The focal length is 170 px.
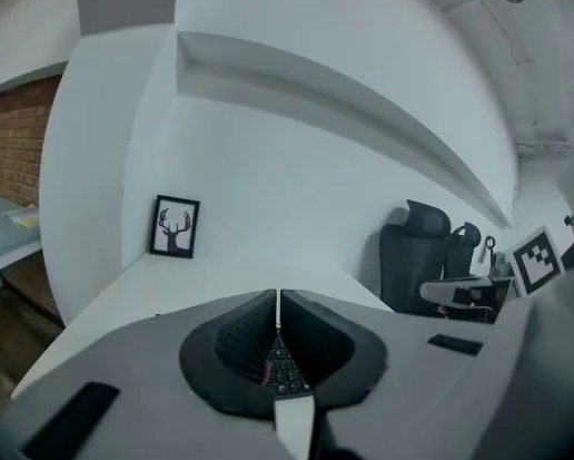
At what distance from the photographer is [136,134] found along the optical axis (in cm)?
29.8

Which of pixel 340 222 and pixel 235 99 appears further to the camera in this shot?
pixel 340 222

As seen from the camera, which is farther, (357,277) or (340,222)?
(357,277)

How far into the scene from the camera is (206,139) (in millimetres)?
494

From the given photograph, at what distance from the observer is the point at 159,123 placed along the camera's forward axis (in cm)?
38.4

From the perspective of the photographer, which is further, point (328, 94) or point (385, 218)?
point (385, 218)

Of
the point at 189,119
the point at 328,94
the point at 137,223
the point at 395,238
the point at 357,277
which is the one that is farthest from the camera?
the point at 357,277

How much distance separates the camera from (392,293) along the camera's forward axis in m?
0.74

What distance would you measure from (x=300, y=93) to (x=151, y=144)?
1.890ft

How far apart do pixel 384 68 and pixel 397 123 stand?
26.6 centimetres

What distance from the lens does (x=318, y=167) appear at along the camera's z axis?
2.093 ft

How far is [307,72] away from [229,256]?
0.73m

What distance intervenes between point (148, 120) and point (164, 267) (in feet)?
1.44

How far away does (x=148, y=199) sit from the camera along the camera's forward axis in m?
0.45

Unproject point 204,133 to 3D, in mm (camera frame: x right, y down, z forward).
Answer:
(-289, -333, 485)

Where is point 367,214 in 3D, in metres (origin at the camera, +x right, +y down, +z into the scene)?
(0.387, -0.068, 0.766)

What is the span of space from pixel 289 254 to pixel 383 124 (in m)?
0.76

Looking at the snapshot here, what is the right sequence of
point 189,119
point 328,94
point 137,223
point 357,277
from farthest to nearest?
point 357,277
point 328,94
point 189,119
point 137,223

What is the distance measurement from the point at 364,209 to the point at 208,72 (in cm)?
87.5

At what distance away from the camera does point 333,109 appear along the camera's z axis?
59.2cm

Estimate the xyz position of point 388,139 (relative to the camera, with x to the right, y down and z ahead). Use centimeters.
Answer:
(52.5, -44.2, 70.9)

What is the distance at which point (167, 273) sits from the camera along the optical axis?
42.4 cm

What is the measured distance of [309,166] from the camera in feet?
2.06
